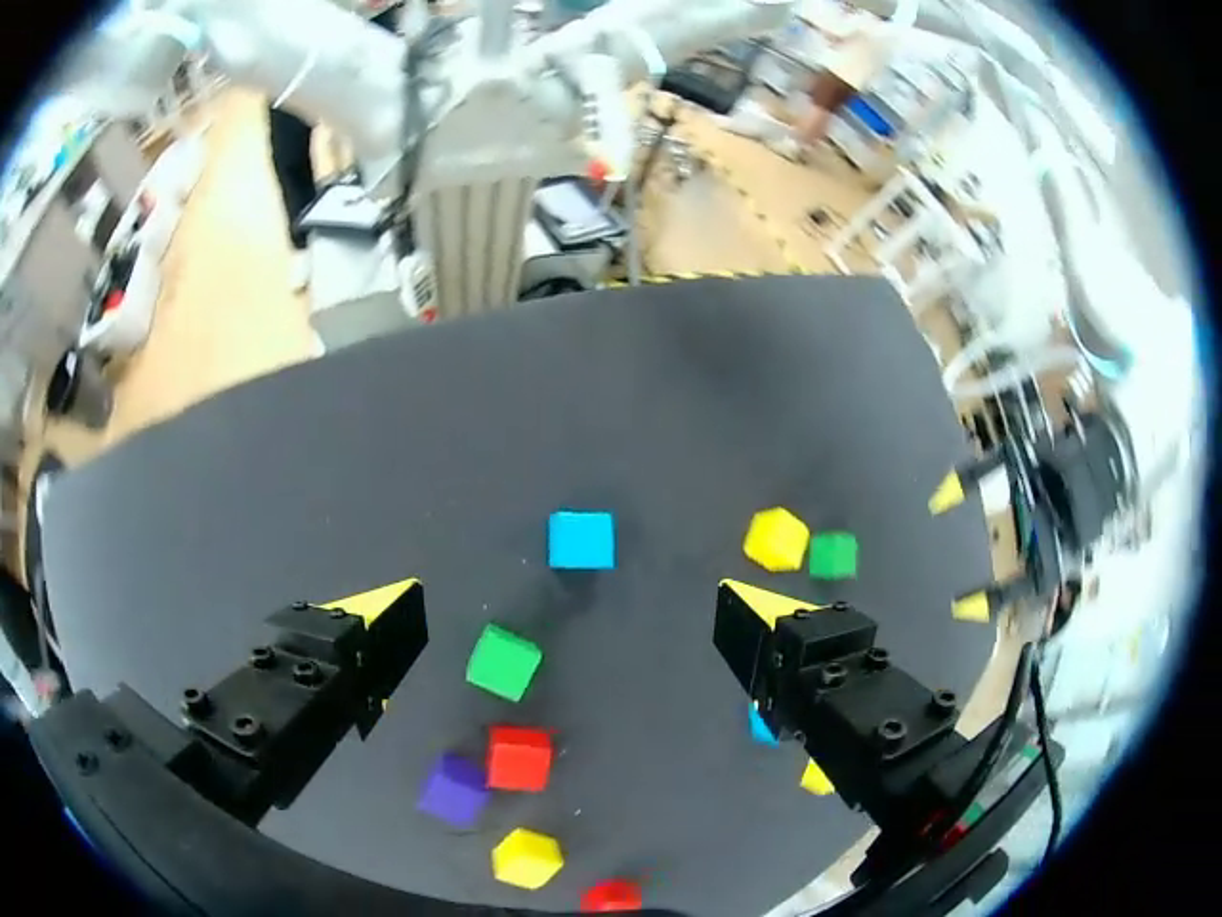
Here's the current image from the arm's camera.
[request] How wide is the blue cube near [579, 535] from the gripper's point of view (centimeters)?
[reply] Best guess: 3.4 centimeters.
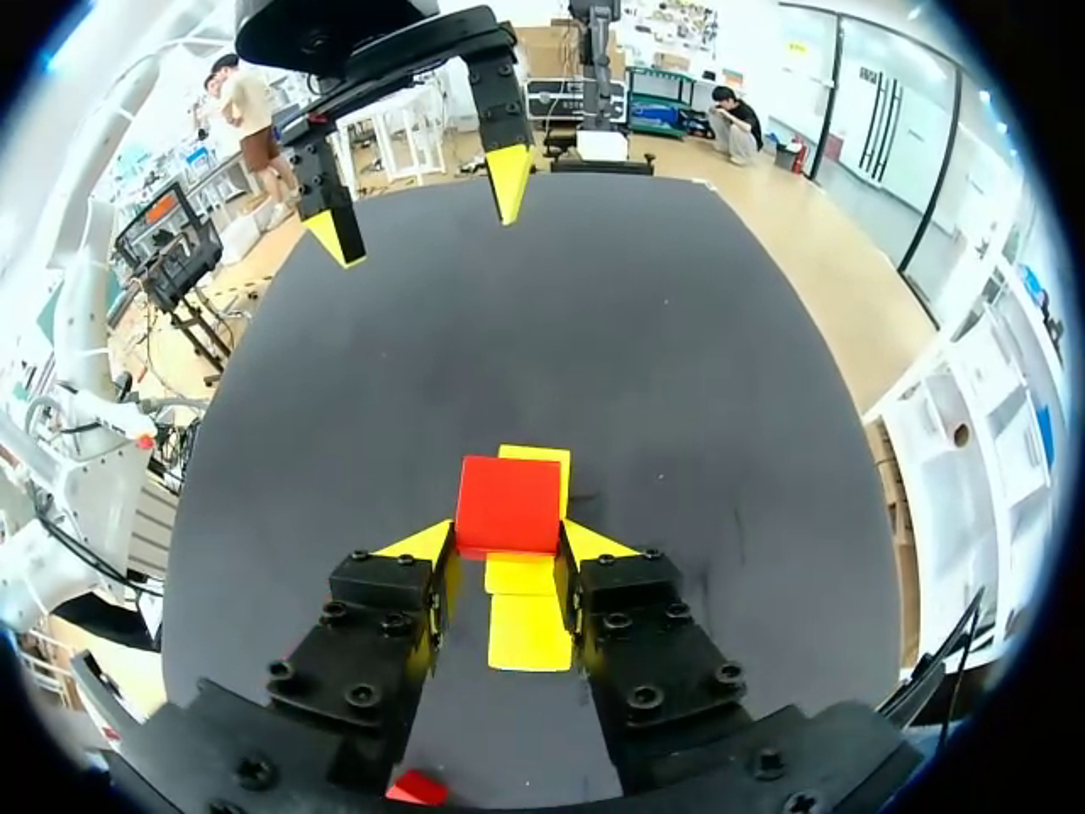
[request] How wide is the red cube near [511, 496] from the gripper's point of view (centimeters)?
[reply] Best guess: 3.1 centimeters.
